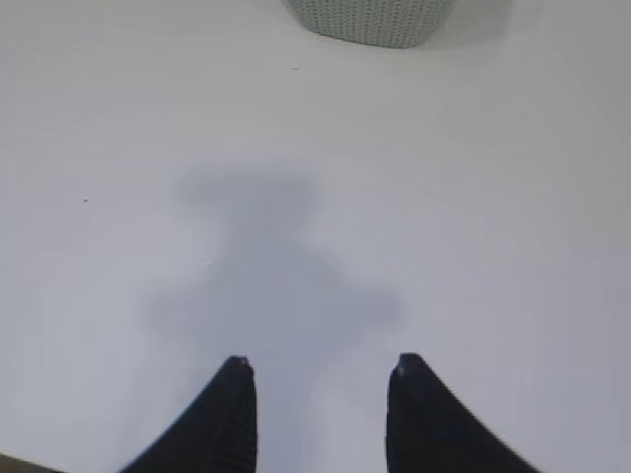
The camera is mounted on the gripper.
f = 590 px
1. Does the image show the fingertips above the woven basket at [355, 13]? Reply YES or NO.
NO
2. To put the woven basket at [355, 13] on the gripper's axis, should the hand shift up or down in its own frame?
up
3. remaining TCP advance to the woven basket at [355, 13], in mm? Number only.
381
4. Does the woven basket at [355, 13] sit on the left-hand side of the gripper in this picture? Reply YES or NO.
NO
